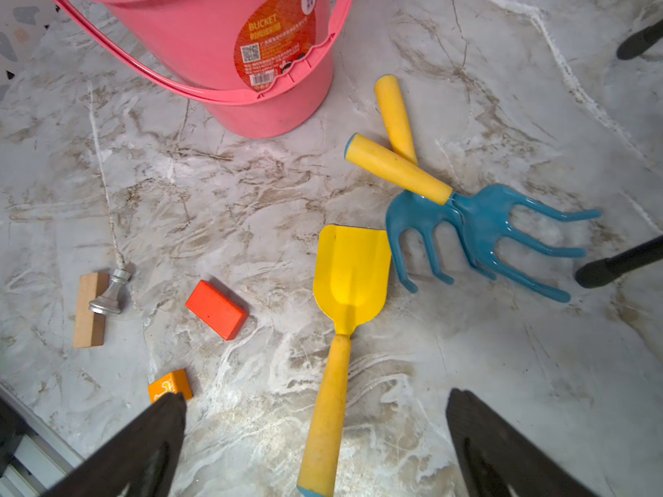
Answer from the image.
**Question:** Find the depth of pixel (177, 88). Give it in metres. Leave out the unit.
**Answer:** 0.222

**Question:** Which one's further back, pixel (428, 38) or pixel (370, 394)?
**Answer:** pixel (428, 38)

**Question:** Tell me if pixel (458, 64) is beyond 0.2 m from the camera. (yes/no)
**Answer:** yes

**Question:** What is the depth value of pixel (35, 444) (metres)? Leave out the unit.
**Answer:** 0.282

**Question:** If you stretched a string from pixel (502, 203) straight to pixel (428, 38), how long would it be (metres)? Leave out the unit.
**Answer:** 0.199

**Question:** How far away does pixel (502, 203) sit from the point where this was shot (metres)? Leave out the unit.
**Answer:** 0.257

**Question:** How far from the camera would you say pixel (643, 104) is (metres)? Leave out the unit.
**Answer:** 0.267

